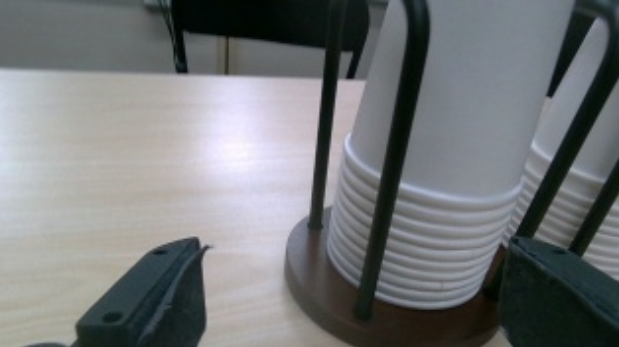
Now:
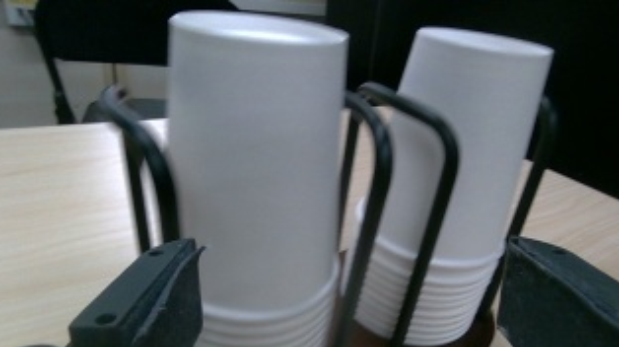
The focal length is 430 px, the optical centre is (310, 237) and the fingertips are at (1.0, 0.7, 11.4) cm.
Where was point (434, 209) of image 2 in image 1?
out of view
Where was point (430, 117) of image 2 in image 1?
out of view
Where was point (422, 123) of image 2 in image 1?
out of view
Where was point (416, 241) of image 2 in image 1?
[609, 163]
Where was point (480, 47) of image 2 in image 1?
out of view
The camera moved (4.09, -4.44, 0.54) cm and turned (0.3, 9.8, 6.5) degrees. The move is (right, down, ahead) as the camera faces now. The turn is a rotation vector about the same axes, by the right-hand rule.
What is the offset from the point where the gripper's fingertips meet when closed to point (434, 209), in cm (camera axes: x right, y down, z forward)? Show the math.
Same point in image 1: out of view, so can't triangulate
Estimated depth ≈ 17.0 cm
Right of the camera = (x − centre x) × depth ÷ focal length = (434 − 310) × 17.0 ÷ 430 = 4.9 cm
Down from the camera = (y − centre y) × depth ÷ focal length = (209 − 237) × 17.0 ÷ 430 = -1.1 cm
Offset = (right, down, depth) − fingertips = (4.9, -1.1, 17.0) − (1.0, 0.7, 11.4) = (3.9, -1.8, 5.6) cm
Would the fingertips close on that exact spot? no
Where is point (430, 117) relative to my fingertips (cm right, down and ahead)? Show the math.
Same point in image 1: out of view, so can't triangulate
Estimated depth ≈ 15.8 cm
Right of the camera = (x − centre x) × depth ÷ focal length = (430 − 310) × 15.8 ÷ 430 = 4.4 cm
Down from the camera = (y − centre y) × depth ÷ focal length = (117 − 237) × 15.8 ÷ 430 = -4.4 cm
Offset = (right, down, depth) − fingertips = (4.4, -4.4, 15.8) − (1.0, 0.7, 11.4) = (3.4, -5.1, 4.4) cm
Would the fingertips close on that exact spot? no
